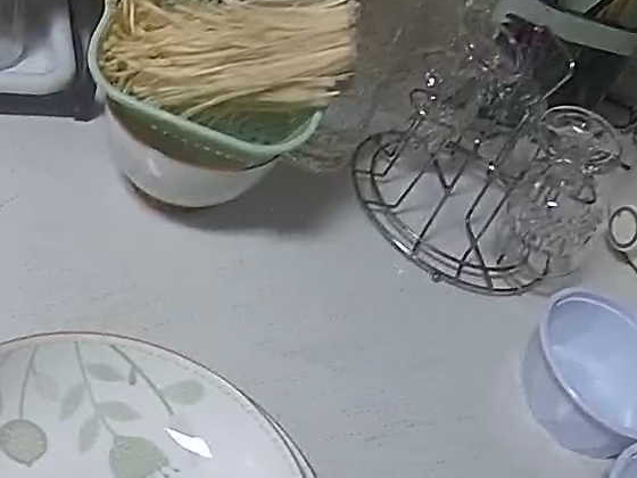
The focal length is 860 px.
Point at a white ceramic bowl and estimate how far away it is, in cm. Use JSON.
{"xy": [195, 182], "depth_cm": 48.0}
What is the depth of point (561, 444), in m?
0.503
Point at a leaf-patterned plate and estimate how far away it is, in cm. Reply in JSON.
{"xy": [24, 445], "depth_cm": 37.8}
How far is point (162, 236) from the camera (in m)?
0.516
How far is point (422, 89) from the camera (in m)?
0.576
